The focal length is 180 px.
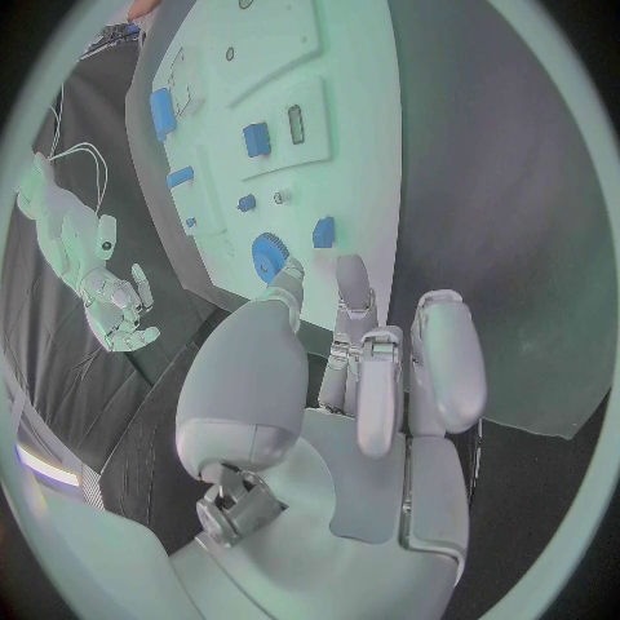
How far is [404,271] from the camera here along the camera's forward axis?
0.467 ft

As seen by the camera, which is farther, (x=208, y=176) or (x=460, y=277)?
(x=208, y=176)

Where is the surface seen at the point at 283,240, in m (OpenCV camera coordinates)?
(-0.034, -0.067, 0.195)

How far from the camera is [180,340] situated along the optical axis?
3.496 ft

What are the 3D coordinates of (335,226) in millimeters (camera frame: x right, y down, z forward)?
(21, -63, 151)

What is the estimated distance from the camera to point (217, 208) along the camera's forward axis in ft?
0.710

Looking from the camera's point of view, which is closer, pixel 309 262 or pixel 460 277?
pixel 460 277

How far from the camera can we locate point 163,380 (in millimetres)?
864

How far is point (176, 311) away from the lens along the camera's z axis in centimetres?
99.4

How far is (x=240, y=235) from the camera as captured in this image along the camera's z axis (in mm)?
232

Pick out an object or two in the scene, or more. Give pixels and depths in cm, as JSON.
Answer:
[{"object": "gear", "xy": [269, 253], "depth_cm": 19.8}]

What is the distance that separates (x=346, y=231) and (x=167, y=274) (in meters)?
1.087

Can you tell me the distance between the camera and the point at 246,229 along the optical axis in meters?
0.218

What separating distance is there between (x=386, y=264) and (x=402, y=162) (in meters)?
0.069

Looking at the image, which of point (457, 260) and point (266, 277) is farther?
point (266, 277)

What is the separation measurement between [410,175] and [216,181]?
8.99 inches

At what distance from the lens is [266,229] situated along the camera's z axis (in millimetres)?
198

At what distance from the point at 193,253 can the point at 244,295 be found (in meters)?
0.213
